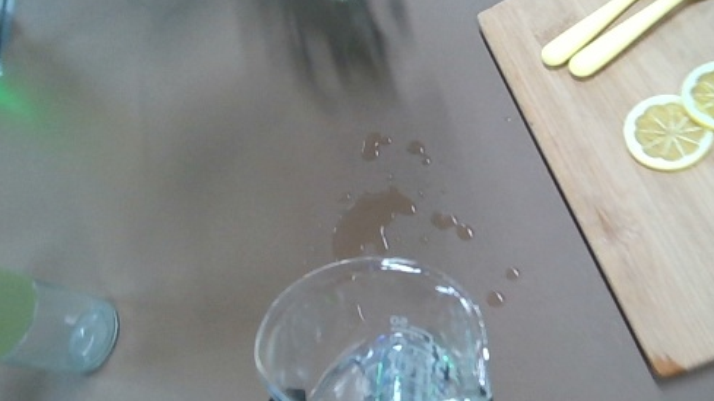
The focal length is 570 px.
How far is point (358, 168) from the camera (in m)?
0.49
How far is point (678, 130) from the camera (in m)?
0.39
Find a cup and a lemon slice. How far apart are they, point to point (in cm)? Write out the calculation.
Cup: at (15, 318), depth: about 43.4 cm
Lemon slice: at (663, 139), depth: about 38.7 cm
Gap across the image: about 49.9 cm
Depth gap = 43.4 - 38.7 = 4.7 cm
Total distance = sqrt(gap across the image^2 + depth gap^2) = sqrt(49.9^2 + 4.7^2) = 50.1 cm
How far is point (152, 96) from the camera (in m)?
0.63
